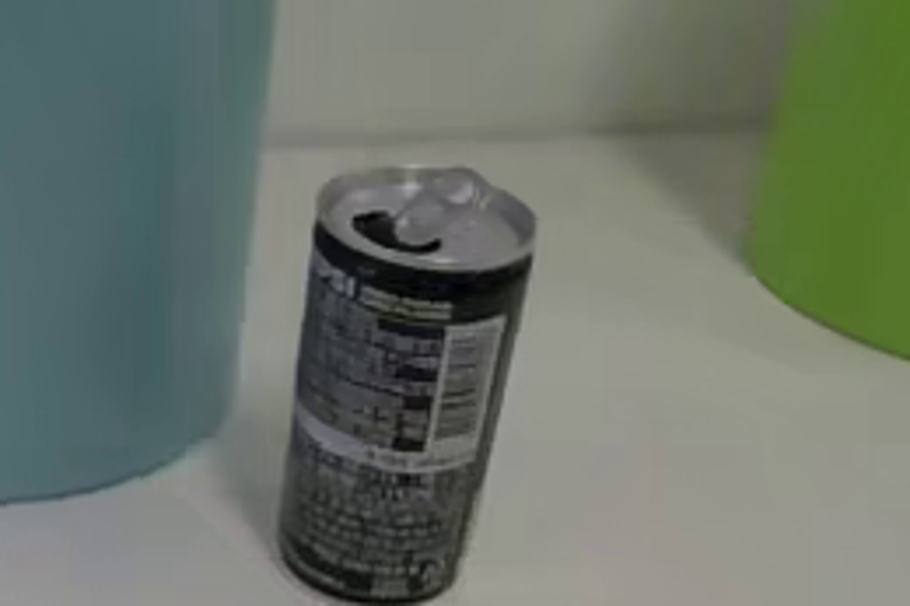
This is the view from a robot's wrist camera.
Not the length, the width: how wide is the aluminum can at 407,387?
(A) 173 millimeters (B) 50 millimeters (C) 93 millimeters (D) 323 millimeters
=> (B) 50 millimeters
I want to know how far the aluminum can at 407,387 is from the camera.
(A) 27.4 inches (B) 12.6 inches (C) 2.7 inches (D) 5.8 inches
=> (B) 12.6 inches
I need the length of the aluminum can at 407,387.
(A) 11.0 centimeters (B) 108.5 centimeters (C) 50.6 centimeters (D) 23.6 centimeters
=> (A) 11.0 centimeters
